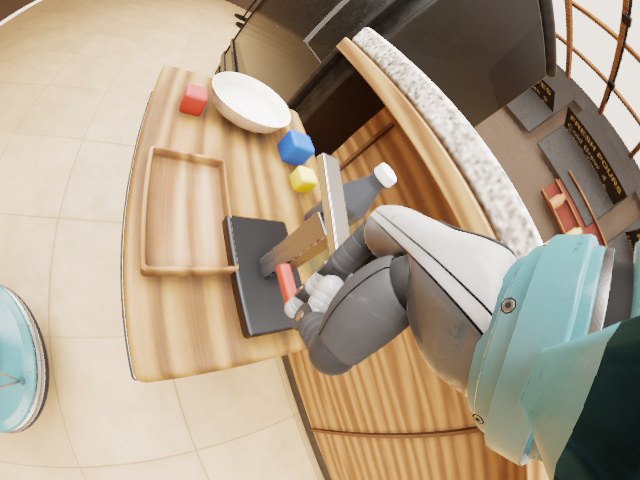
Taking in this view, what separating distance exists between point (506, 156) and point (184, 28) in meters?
5.26

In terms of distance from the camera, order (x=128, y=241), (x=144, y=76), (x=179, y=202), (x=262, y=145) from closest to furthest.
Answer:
(x=128, y=241) → (x=179, y=202) → (x=262, y=145) → (x=144, y=76)

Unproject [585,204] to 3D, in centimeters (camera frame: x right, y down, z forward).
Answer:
(402.3, -53.8, 217.8)

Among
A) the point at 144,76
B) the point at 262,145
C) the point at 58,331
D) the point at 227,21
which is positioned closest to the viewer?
the point at 262,145

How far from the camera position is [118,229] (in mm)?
847

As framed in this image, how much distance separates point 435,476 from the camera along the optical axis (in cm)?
50.4

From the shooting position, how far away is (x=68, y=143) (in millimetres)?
745

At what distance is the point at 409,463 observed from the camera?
1.916 feet

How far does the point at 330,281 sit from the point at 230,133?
399 millimetres

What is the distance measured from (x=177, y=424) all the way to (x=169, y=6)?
463.9cm

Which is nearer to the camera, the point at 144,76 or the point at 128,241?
the point at 128,241

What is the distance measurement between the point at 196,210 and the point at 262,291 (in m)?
0.14

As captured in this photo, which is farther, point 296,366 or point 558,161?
point 558,161

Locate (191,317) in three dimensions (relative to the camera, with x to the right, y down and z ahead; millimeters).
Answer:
(-140, 84, 236)

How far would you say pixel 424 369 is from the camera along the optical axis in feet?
2.04

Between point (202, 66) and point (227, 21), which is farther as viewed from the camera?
point (227, 21)

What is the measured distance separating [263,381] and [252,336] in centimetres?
93.3

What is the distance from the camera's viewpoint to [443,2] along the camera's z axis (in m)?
0.47

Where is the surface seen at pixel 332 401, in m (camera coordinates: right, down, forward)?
(0.051, 0.656, 0.862)

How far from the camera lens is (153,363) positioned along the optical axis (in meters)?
0.18

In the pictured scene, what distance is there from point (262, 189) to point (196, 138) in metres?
0.15

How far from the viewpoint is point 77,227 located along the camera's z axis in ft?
2.30

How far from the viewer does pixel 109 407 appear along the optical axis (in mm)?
511
